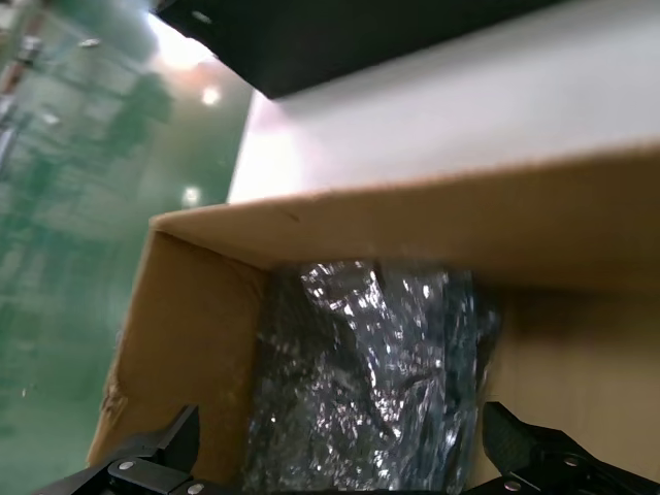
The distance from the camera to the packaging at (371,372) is 251 mm.
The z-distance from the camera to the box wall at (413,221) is 181 mm.
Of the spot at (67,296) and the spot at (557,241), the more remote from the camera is the spot at (67,296).
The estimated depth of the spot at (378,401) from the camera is 242 mm.
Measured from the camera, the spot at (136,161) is 2793 mm away.
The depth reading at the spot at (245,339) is 309 mm.
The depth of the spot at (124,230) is 2582 mm.
